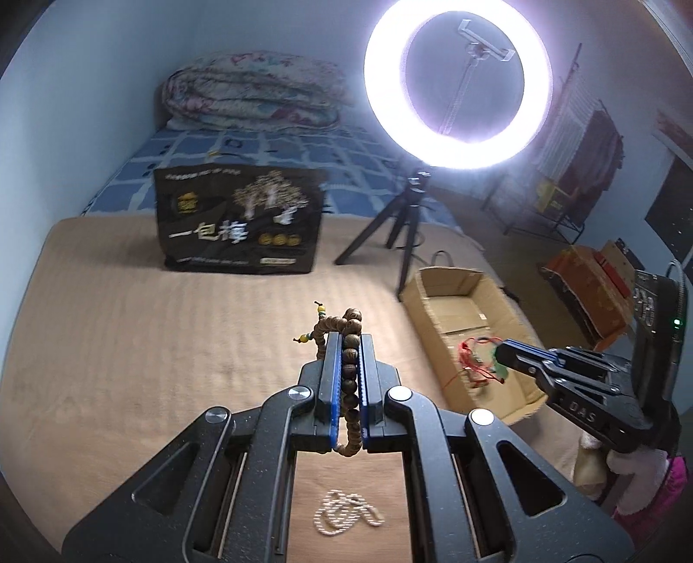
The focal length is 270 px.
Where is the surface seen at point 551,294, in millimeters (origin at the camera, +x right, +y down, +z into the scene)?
(1301, 137, 1336)

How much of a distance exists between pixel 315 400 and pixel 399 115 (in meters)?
0.303

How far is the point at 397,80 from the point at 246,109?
2.673ft

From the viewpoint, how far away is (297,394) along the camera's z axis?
0.076m

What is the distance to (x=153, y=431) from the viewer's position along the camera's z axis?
183 millimetres

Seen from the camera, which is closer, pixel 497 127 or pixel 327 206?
pixel 497 127

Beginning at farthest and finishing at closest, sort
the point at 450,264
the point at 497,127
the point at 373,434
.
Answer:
the point at 450,264
the point at 497,127
the point at 373,434

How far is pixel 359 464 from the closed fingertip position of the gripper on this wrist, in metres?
0.196

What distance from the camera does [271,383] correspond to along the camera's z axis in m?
0.275

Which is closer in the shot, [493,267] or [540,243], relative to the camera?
[493,267]

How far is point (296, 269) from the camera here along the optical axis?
40.1 cm

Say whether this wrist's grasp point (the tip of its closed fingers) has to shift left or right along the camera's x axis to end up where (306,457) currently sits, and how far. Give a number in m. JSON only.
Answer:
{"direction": "left", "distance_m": 0.042}

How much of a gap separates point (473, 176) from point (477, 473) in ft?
7.650

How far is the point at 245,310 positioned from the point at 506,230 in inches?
76.21

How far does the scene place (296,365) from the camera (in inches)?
11.83

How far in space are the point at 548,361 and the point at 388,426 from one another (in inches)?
6.28

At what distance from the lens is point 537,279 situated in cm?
141.2

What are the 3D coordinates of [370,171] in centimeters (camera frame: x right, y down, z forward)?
(7.7, -34.7, 86.2)

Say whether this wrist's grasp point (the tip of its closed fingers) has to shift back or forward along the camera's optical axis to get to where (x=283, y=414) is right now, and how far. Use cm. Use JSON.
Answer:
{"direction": "back", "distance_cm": 6.5}

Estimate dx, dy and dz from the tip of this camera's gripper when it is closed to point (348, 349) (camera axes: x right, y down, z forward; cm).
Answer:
(0.1, -0.1, -1.5)

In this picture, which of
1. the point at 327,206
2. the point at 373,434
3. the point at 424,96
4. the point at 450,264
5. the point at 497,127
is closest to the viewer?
the point at 373,434

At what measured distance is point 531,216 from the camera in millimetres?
2245

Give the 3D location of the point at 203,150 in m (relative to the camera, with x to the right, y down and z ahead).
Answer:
(-0.440, -0.377, 0.673)

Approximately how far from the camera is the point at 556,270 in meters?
1.370

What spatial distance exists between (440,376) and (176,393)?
1.068ft

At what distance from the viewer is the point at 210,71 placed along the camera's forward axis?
634mm
